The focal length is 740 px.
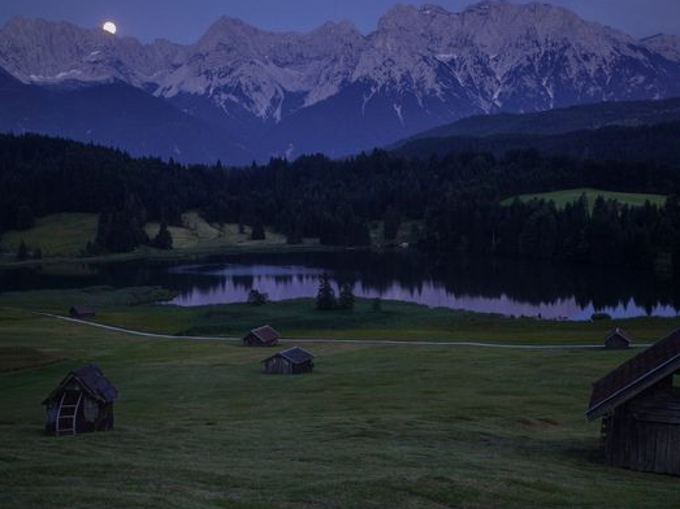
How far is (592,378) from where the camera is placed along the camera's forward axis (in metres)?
57.2

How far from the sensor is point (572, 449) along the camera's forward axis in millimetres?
32611

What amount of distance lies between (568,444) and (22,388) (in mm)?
46726

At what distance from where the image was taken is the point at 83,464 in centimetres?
2858

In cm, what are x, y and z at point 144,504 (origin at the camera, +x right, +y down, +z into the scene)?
(-580, 746, 2209)

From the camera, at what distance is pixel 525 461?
2944 cm

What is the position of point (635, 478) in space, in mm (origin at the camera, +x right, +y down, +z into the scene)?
(10896, 8291, 27043)

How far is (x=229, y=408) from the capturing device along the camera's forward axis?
50970mm

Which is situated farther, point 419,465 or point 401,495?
point 419,465

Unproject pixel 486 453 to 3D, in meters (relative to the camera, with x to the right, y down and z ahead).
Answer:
(6.30, 8.57, 31.54)

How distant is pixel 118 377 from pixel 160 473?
4166 cm

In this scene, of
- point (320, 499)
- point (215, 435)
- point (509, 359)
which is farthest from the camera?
point (509, 359)

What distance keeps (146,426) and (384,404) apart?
15417mm

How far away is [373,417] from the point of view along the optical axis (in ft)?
142

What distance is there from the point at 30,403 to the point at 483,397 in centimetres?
3308

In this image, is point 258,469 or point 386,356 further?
point 386,356

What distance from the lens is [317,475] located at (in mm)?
26350

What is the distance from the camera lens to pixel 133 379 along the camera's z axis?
65.3 m

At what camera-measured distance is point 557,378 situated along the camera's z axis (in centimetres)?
5781

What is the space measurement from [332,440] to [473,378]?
2652 centimetres

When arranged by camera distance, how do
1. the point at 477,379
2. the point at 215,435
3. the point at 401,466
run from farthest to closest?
the point at 477,379
the point at 215,435
the point at 401,466

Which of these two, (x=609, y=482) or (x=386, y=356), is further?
(x=386, y=356)

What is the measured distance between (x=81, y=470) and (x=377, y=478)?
36.5ft
